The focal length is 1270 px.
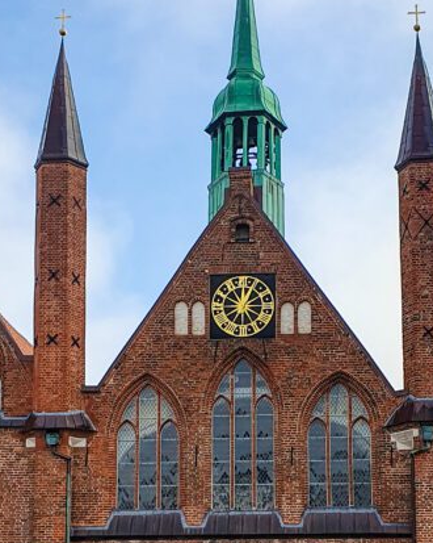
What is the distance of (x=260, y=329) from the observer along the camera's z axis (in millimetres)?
37078

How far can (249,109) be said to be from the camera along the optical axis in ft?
169

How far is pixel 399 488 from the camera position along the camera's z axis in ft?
115

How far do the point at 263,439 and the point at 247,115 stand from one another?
19077 millimetres

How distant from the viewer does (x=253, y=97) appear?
2050 inches

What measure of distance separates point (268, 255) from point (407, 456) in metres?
7.40

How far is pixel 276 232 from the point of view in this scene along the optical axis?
38.2 metres

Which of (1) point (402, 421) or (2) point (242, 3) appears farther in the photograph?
(2) point (242, 3)

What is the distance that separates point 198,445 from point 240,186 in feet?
26.3

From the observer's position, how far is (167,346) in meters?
37.4

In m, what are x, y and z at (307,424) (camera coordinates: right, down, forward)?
(2.63, 4.39, 36.35)

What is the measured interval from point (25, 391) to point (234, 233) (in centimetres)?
774

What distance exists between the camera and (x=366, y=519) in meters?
34.8

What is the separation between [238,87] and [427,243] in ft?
60.8

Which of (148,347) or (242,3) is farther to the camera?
(242,3)

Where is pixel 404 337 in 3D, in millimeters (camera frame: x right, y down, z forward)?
(5308, 1839, 35563)

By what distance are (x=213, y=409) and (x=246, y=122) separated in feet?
59.9

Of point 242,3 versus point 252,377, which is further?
point 242,3

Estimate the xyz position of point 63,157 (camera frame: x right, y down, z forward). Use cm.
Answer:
(-452, -335, 3848)

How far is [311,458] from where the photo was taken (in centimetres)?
3611

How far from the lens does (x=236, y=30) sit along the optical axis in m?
55.1
